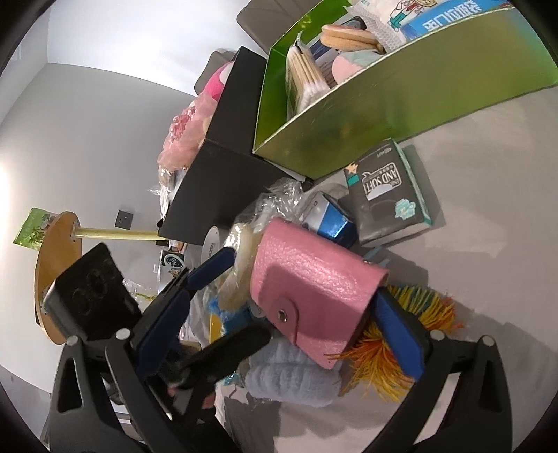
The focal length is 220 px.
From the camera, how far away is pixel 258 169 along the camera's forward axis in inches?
7.22

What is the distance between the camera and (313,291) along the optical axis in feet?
0.405

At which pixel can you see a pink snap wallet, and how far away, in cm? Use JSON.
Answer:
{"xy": [314, 279], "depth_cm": 12.5}

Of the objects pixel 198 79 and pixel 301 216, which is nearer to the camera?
pixel 301 216

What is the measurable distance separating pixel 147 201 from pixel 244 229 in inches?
39.25

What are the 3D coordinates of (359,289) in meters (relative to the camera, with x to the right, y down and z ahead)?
(0.041, 0.033, 0.103)

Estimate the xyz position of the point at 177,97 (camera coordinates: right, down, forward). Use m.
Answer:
(-0.699, -0.876, 1.136)

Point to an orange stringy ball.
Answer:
(376, 360)

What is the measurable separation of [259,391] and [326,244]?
127 millimetres

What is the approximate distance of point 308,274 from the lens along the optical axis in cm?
12.8

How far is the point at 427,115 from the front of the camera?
0.101 m

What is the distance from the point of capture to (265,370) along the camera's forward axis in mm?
135

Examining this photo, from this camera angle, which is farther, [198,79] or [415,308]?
[198,79]

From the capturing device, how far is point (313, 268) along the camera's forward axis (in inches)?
5.01

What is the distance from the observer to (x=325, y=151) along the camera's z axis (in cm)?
15.6

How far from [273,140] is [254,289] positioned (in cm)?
11.9

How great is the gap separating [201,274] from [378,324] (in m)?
0.145

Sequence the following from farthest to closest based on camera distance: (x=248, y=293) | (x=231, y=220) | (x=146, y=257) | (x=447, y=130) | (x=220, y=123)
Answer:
(x=146, y=257) → (x=231, y=220) → (x=248, y=293) → (x=220, y=123) → (x=447, y=130)

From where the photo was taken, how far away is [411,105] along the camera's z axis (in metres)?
0.097
